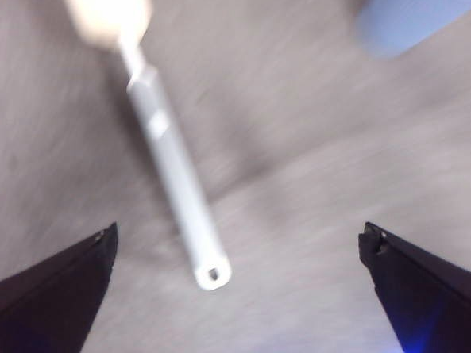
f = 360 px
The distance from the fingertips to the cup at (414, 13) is 24.6 cm.
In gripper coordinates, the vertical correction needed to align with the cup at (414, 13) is 8.2 cm up.
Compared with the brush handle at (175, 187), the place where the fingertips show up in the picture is lower.
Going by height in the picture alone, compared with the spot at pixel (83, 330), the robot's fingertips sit higher.
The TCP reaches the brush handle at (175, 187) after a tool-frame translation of 5.0 cm to the left, 4.1 cm down and 14.1 cm forward.
